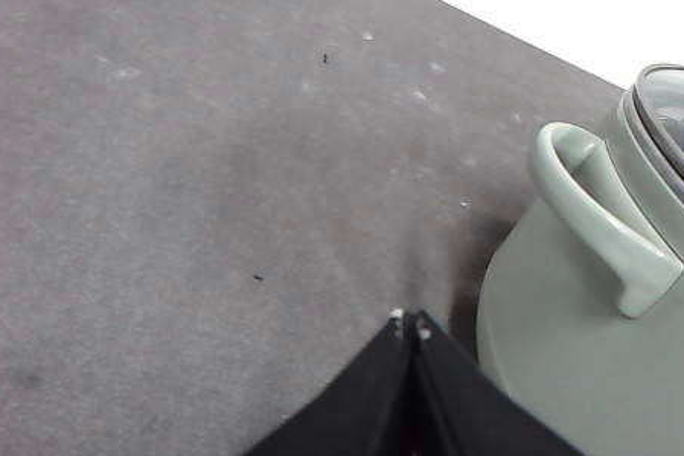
Find the left/right offset of the pot near (681, 308) relative to the tips of the gripper.
=> Right by 0.081 m
find the forward offset of the pot near (681, 308) from the fingertips along the gripper's axis
=> 0.067 m
